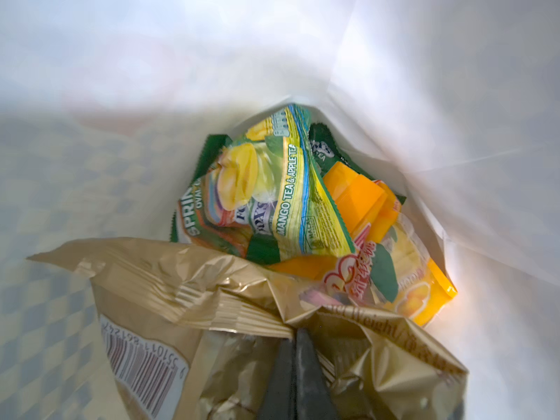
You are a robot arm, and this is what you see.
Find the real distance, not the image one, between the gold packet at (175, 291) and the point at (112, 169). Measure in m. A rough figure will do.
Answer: 0.08 meters
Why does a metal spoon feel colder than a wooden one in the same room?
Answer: Metal conducts heat away from your hand faster than wood does.
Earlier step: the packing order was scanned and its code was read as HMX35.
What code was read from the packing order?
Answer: HMX35
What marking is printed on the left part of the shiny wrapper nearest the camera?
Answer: It has a barcode with black lines and digits.
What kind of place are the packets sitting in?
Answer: Inside a white bag
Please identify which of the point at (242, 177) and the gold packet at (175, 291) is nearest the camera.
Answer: the gold packet at (175, 291)
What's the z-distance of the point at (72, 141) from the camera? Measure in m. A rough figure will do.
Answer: 0.11 meters
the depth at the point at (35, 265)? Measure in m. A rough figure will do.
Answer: 0.12 meters
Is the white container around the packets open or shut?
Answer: It is open, since the camera can see down into it.
